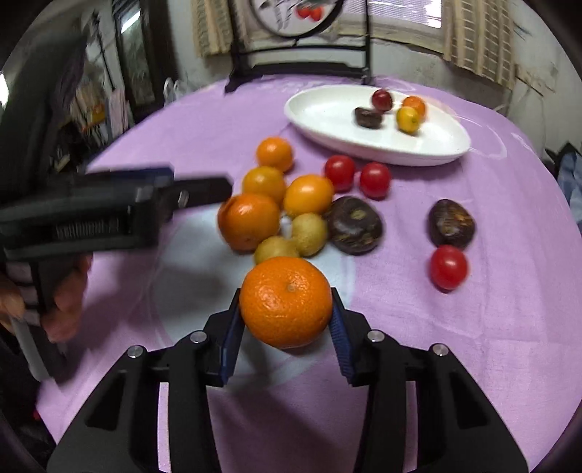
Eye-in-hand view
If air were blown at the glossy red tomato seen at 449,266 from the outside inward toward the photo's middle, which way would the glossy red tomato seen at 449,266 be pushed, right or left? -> left
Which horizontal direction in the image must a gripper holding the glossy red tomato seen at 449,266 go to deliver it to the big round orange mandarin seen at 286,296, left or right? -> left
